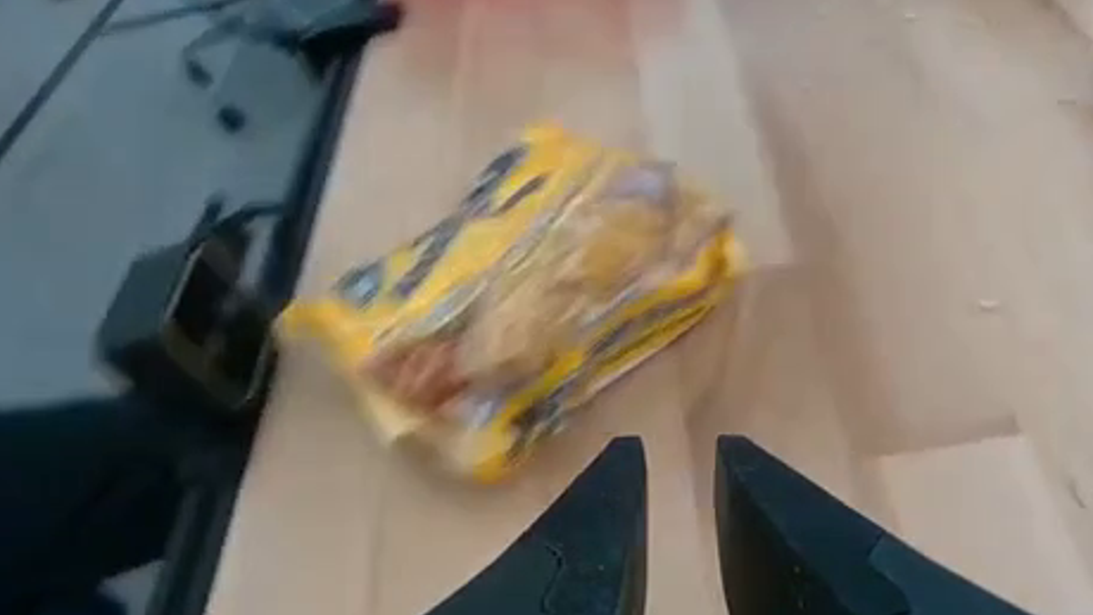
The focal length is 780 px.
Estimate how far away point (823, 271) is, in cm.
26.4
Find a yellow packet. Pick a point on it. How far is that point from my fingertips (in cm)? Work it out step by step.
Where the fingertips would meet: pixel (690, 466), depth ~ 10.9 cm
Yellow packet: pixel (481, 328), depth ~ 22.7 cm
Forward = object depth - fingertip depth = 22.7 - 10.9 = 11.8 cm
Right of the fingertips ~ -5.0 cm
Down from the fingertips ~ -2.0 cm
Distance = sqrt(forward**2 + right**2 + down**2) = sqrt(11.8**2 + (-5.0)**2 + (-2.0)**2) = 13.0 cm
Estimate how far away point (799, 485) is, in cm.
8.9
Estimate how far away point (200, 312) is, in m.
0.251
